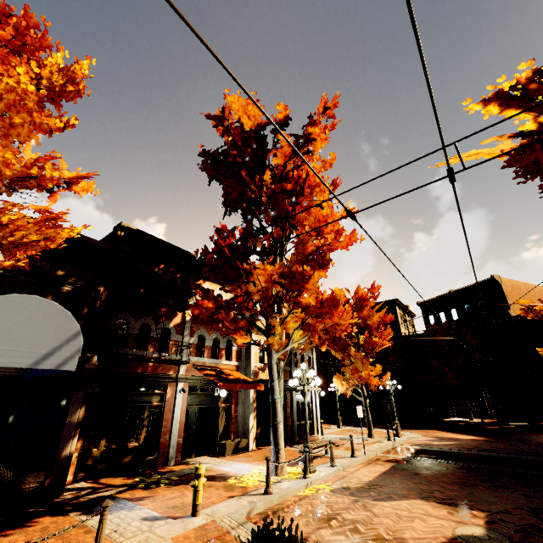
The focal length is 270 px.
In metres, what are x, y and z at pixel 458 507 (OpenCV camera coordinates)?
(4.76, 6.01, 6.91)

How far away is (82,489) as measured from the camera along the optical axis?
26.6ft

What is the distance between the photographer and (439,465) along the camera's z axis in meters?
11.1

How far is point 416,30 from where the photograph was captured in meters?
2.02

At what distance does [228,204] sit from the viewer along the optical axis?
45.5ft

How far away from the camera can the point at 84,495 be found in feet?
25.0

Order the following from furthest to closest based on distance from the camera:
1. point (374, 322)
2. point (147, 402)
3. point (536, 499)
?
point (374, 322)
point (147, 402)
point (536, 499)

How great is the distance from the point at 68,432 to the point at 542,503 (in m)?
13.2

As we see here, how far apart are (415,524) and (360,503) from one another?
1.58 m

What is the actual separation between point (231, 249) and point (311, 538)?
8.86 metres

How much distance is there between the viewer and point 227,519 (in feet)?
19.7

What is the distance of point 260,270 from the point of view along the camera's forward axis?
10.0 m

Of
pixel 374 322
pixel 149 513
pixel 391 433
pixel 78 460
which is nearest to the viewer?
pixel 149 513

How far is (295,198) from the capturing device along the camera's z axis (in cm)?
1028

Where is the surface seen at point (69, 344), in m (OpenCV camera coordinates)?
(-3.97, 1.42, 5.32)

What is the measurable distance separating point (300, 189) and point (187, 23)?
828 centimetres

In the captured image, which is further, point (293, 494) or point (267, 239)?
point (267, 239)

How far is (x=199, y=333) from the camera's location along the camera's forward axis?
13891 millimetres

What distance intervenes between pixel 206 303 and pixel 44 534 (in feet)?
20.8

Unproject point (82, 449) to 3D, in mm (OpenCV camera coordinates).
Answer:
(-6377, 6005, 9172)

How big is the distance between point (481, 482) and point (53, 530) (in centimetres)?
1197

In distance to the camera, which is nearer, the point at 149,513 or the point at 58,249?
the point at 149,513

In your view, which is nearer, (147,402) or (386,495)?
(386,495)
